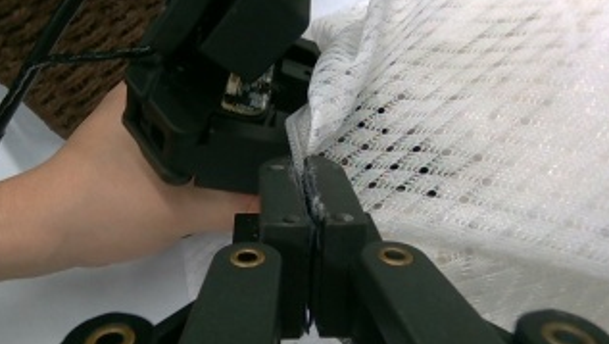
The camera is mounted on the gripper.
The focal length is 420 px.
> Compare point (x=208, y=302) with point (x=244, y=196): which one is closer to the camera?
Pretty sure it's point (x=208, y=302).
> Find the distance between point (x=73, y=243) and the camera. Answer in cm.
16.8 centimetres from the camera.
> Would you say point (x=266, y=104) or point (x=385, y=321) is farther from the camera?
Point (x=266, y=104) is further.
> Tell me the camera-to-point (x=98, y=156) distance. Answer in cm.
Estimated at 16.3 centimetres.
